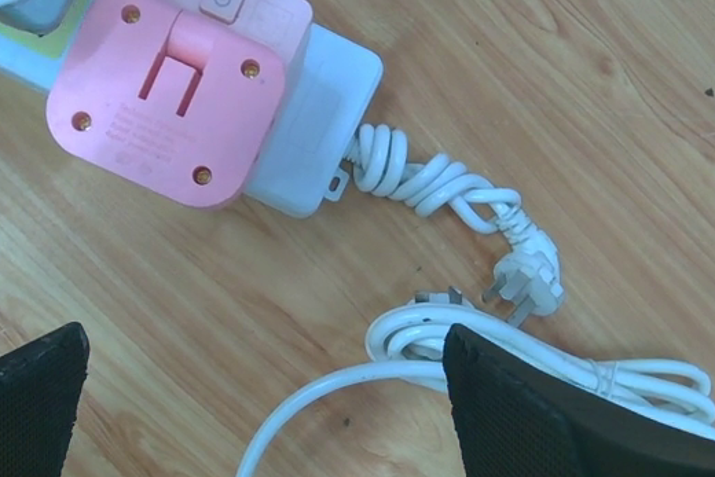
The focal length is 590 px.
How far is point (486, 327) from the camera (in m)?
0.247
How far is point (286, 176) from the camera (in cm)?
24.6
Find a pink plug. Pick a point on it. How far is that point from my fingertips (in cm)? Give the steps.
Where the fingertips would meet: pixel (263, 338), depth ≈ 14.9 cm
Pink plug: pixel (169, 85), depth ≈ 17.9 cm
Ahead = object depth − fingertip depth = 17.9 − 14.9 = 3.0 cm
Right of the fingertips ≈ -3.0 cm
Down from the fingertips ≈ -7.2 cm
Straight-line distance = √(ahead² + right² + down²) = √(3.0² + (-3.0)² + (-7.2)²) = 8.4 cm
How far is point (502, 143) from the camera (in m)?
0.292
